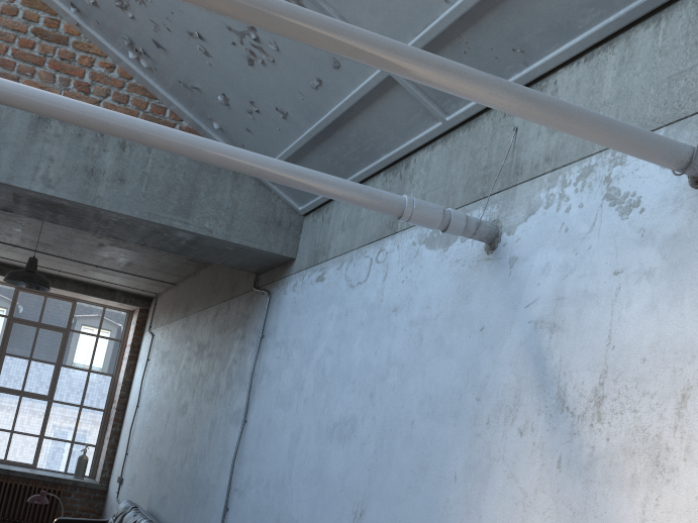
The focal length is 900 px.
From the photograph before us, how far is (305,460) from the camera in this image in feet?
18.3

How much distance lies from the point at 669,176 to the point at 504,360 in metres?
1.05

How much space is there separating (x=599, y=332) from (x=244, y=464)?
4.37 m

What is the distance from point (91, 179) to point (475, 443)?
392 cm

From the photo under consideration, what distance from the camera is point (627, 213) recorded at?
308 cm

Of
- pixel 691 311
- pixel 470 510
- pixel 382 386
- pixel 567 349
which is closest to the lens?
pixel 691 311

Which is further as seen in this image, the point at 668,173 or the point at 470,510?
the point at 470,510

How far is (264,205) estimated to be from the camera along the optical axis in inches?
272

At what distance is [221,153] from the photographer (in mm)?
3522

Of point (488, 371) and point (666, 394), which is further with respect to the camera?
point (488, 371)

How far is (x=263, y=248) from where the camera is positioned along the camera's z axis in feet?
22.5

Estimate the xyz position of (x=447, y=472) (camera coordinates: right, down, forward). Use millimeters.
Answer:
(423, 901, 3808)

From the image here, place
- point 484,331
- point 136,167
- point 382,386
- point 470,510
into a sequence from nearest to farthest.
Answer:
point 470,510, point 484,331, point 382,386, point 136,167

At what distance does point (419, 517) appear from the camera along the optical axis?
3.94 metres

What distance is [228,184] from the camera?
22.4ft

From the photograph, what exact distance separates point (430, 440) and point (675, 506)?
1.62 metres

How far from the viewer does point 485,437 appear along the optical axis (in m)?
3.59

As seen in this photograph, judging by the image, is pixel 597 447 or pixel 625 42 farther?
pixel 625 42

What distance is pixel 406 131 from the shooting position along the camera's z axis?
5020mm

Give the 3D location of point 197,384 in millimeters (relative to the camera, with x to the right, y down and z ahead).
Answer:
(-1594, 1292, 9388)

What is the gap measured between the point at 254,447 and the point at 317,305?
1.37 meters

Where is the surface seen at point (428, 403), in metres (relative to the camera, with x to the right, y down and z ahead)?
(0.37, 0.66, 4.15)

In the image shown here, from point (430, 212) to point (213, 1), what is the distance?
1753 mm
